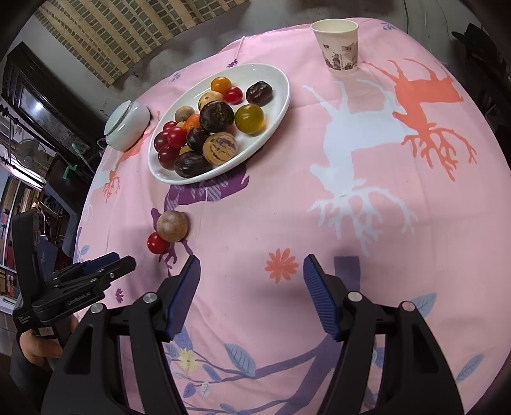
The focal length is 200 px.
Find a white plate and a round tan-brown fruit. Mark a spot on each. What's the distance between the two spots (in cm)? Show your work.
White plate: pixel (243, 75), depth: about 29.7 cm
Round tan-brown fruit: pixel (172, 222), depth: about 22.3 cm
Offset in the image plane: about 27.1 cm
Depth offset = 29.7 - 22.3 = 7.4 cm
Straight-line distance = sqrt(offset in the image plane^2 + depth offset^2) = sqrt(27.1^2 + 7.4^2) = 28.1 cm
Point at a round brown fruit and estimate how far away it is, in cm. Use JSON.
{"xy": [217, 114], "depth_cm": 21.6}
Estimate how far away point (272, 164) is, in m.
0.226
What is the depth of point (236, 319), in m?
0.179
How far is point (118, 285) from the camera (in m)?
0.268
